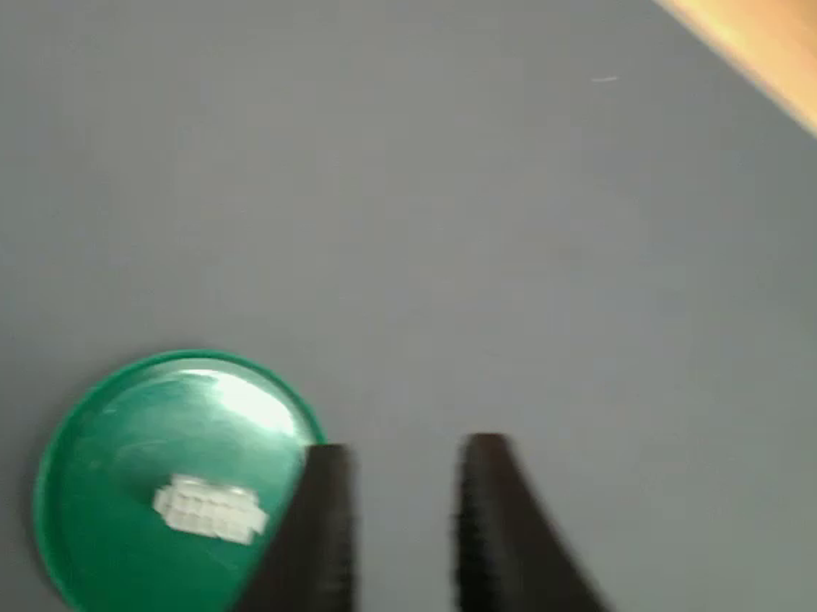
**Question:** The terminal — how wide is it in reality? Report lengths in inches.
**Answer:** 0.6 inches

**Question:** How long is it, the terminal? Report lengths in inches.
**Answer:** 1.3 inches

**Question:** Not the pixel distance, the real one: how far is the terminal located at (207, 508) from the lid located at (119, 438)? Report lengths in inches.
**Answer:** 1.4 inches

